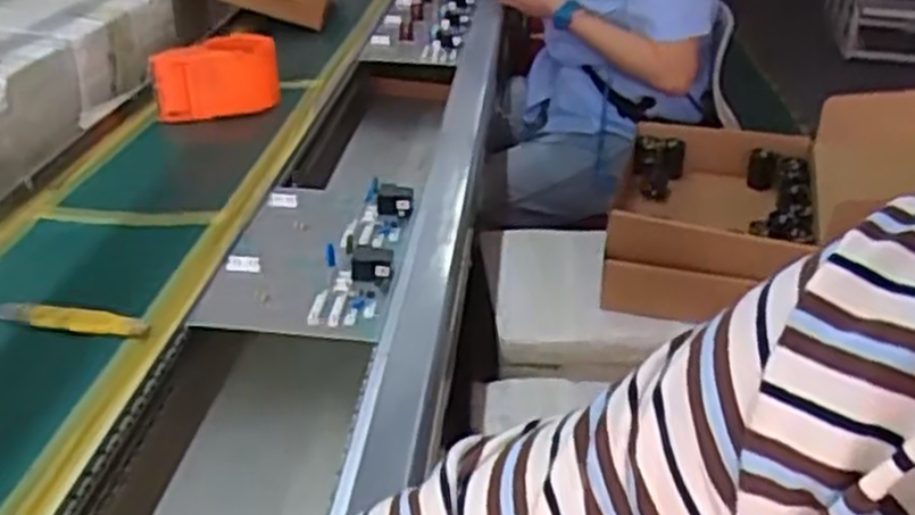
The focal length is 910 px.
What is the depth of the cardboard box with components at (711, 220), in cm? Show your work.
Endpoints: (604, 246), (813, 246)
Physical size ≈ 27.7 cm
Size in pixels = 813 − 604 = 209 px
Depth = focal length × physical size / size in pixels = 910 × 27.7 / 209 = 120.6 cm
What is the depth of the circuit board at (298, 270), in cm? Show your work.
Endpoints: (189, 325), (406, 221)
Physical size ≈ 20.5 cm
Size in pixels = √((406 − 189)² + (325 − 221)²) = 241 px
Depth = focal length × physical size / size in pixels = 910 × 20.5 / 241 = 77.4 cm
